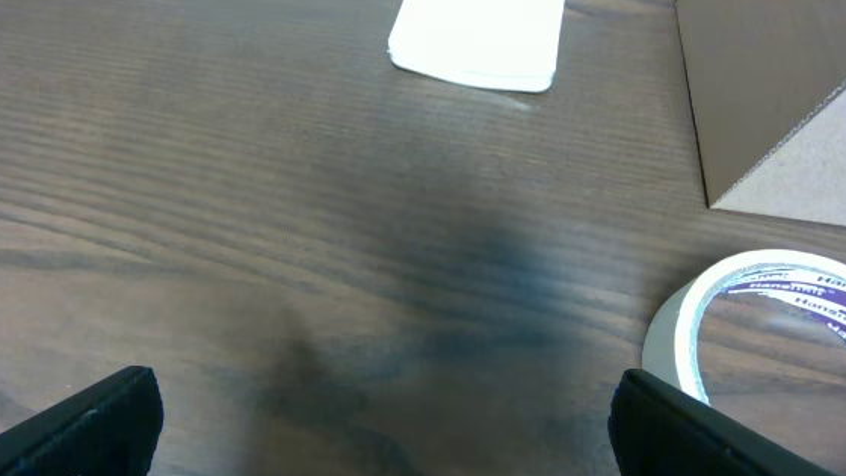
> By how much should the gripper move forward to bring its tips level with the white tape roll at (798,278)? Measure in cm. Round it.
7 centimetres
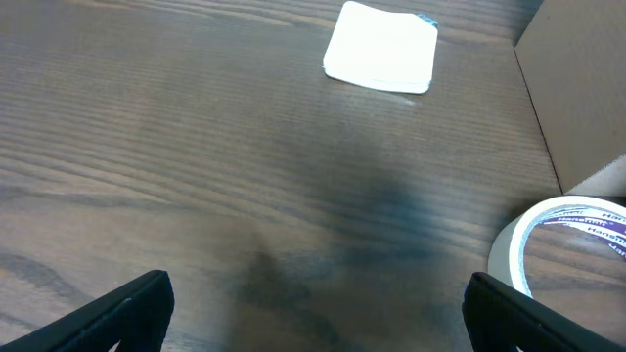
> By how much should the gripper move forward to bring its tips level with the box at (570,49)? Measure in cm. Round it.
14 centimetres
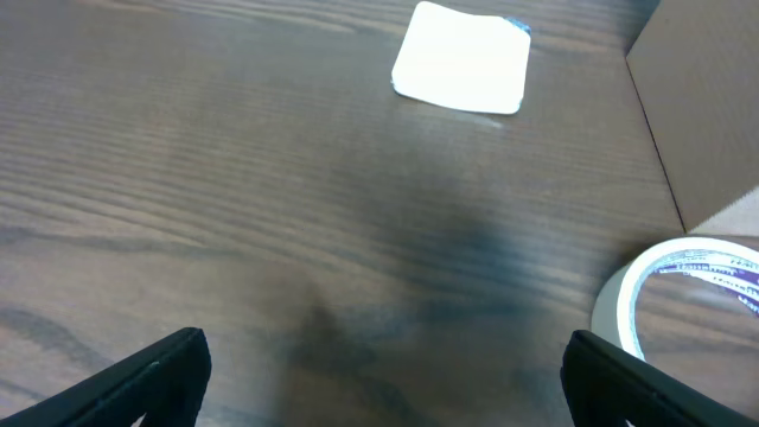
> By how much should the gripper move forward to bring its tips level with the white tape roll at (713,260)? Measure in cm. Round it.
7 centimetres
